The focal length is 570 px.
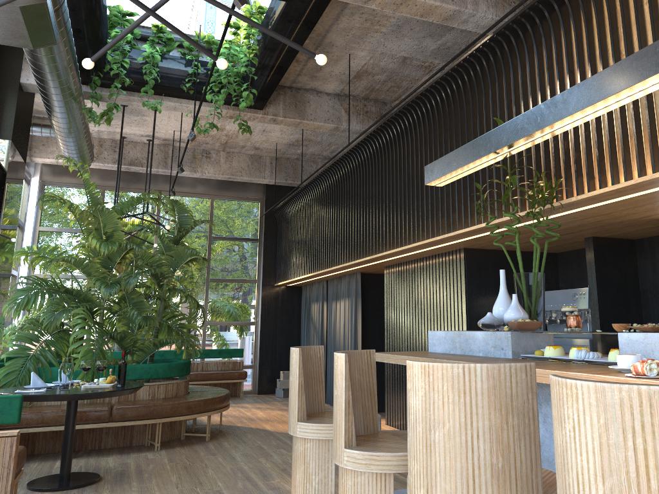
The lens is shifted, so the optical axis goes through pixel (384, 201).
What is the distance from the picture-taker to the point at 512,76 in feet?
14.8

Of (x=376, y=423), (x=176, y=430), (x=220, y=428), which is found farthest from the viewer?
(x=220, y=428)

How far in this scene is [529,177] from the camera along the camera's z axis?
13.9ft

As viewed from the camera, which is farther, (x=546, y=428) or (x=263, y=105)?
(x=263, y=105)

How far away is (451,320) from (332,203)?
3058mm

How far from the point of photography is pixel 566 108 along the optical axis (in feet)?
9.96

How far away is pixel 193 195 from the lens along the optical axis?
436 inches

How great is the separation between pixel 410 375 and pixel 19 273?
9.72 metres

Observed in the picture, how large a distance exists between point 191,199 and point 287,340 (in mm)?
3322

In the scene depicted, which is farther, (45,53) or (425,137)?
(425,137)

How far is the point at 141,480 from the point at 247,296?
21.3 feet

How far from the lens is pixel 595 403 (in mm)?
1208

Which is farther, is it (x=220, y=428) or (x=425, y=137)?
(x=220, y=428)

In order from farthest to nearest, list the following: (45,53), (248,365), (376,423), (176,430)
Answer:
1. (248,365)
2. (176,430)
3. (45,53)
4. (376,423)

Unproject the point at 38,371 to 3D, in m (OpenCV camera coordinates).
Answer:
(-3.56, 1.76, 5.90)

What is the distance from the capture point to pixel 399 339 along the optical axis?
714 centimetres

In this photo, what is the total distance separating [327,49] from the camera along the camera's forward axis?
6760 mm

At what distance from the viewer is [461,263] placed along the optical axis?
5.95 meters

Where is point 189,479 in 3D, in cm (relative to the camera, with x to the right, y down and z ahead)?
(-162, 232, 476)

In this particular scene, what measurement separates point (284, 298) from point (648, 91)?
943 centimetres

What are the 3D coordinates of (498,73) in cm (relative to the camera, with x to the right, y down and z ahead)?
(94, -106, 471)

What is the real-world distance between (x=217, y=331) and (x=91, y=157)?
4225 millimetres

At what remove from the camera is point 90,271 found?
675cm
